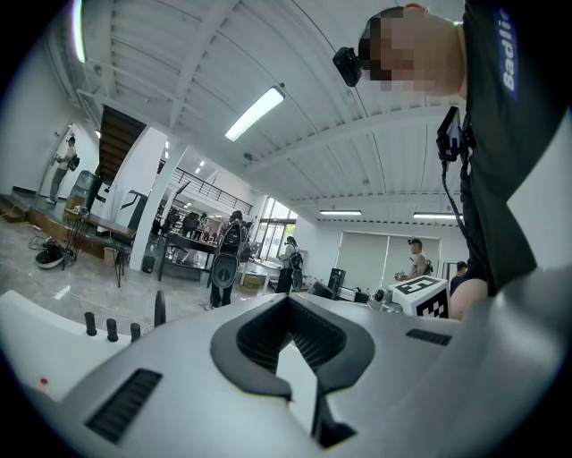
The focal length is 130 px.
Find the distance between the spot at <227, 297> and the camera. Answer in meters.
1.895 meters
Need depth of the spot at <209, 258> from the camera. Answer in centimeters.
298.8 centimeters
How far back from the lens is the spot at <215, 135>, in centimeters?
222.2 centimeters
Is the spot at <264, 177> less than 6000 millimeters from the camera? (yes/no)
yes
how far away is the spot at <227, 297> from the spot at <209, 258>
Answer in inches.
58.6 inches
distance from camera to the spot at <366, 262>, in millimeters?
4305 millimeters
